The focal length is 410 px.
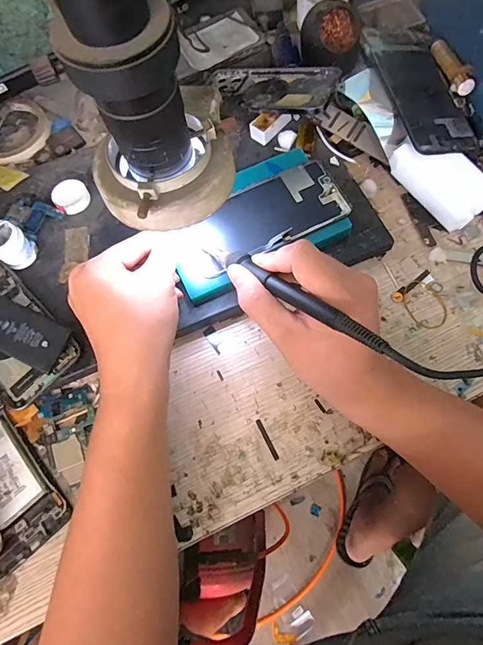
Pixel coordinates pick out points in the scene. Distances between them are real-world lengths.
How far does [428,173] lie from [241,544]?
68.8 cm

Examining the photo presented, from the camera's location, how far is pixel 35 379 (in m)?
0.37

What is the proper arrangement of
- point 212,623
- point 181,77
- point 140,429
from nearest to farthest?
point 140,429
point 181,77
point 212,623

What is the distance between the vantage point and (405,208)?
0.42 meters

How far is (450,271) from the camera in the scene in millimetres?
396

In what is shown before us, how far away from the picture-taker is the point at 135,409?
29.2 centimetres

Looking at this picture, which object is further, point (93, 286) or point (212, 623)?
point (212, 623)

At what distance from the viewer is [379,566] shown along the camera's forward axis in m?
0.96

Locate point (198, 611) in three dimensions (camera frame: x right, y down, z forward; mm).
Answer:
(-78, 526, 799)

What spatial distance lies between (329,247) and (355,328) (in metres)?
0.15

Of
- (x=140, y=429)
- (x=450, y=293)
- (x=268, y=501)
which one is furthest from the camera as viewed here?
(x=450, y=293)

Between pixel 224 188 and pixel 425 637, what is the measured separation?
0.49 metres

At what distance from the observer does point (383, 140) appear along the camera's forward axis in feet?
1.45

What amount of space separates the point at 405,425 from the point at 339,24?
43.8 centimetres

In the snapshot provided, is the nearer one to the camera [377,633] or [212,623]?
[377,633]

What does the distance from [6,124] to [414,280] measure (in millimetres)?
507

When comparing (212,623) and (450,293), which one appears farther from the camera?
(212,623)

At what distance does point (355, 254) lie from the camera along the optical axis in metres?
0.39

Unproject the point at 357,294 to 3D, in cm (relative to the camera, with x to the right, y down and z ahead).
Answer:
(8.0, -2.0, 28.1)

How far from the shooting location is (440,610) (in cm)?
51.0

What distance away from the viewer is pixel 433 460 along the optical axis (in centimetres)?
31.3

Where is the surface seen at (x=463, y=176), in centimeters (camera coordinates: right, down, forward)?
(21.6, -14.3, 38.9)

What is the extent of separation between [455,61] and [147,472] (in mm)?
508
